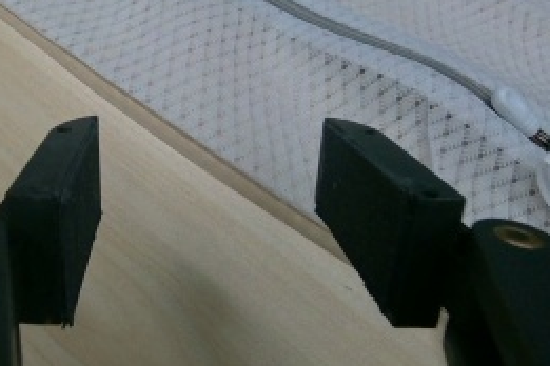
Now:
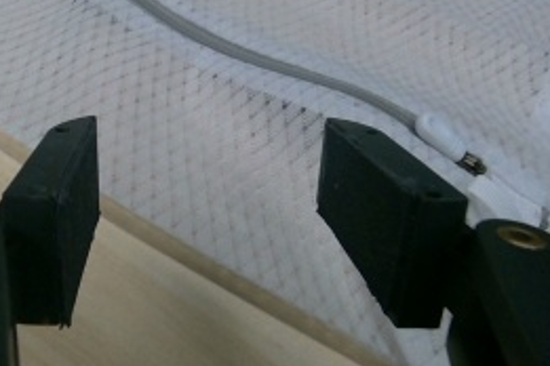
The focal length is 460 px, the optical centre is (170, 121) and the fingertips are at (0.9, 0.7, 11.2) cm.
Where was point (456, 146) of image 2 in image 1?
[530, 122]
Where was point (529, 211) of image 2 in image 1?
out of view
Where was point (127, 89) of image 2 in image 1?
[212, 42]
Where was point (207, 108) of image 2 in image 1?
[285, 67]
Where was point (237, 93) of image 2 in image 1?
[314, 56]
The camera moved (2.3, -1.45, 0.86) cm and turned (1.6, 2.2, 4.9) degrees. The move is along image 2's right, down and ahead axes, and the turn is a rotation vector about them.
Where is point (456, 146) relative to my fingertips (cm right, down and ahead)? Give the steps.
In image 1: (530, 122)
Lens distortion: small
Without the rotation = (530, 122) rotated by (-1.6, -2.2, -4.9) degrees = (502, 105)
Shift in x = 502 - 456 = 46 px
Pixels from centre = 502 - 170 = 332 px
Depth = (focal length × move right - pixels from centre × move ahead) / shift = (460 × 2.3 - 332 × 0.86) / 46 = (1058 - 285.52) / 46 = 772.48 / 46 = 16.8 cm
Right of the camera ≈ 10.6 cm
Down from the camera ≈ 0.9 cm
Offset = (right, down, depth) - fingertips = (10.6, 0.9, 16.8) - (0.9, 0.7, 11.2) = (9.7, 0.2, 5.6) cm
Is that point where the fingertips would close? no
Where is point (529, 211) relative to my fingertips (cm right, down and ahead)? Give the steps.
In image 1: out of view, so can't triangulate
Depth by eye ≈ 16.2 cm
Right of the camera ≈ 12.8 cm
Down from the camera ≈ 3.2 cm
Offset = (right, down, depth) - fingertips = (12.8, 3.2, 16.2) - (0.9, 0.7, 11.2) = (11.9, 2.5, 5.0) cm
Is that point where the fingertips would close? no
